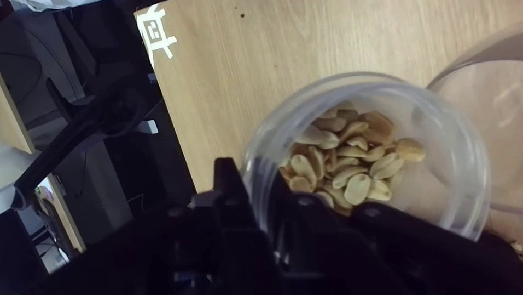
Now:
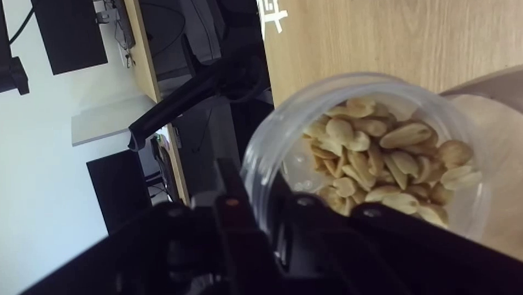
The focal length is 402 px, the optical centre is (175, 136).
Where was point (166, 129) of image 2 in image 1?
[47, 178]
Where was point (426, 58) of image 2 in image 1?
[321, 58]
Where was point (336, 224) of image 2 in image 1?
on the gripper
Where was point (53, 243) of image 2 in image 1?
out of view
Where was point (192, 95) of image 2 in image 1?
[75, 137]
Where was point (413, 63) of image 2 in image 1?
[310, 65]
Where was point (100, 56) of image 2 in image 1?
out of view
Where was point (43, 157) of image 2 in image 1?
out of view
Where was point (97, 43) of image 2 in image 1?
out of view
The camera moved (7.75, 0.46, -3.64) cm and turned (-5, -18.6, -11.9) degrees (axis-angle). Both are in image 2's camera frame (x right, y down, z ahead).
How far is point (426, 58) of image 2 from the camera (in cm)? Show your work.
In image 1: (321, 58)
Lens distortion: small
With the camera's turn undone = (321, 58) rotated by (5, 18.6, 11.9) degrees = (522, 55)
Shift in x = 522 - 426 = 96 px
Pixels from centre = 522 - 175 = 347 px
Depth = (focal length · move right - pixels from centre · move ahead) / shift = (402 · 7.75 - 347 · (-3.64)) / 96 = (3115.5 - (-1263.08)) / 96 = 4378.58 / 96 = 45.6 cm
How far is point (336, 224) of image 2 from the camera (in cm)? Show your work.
In image 1: it moves with the camera, so can't triangulate
Depth ≈ 11.1 cm
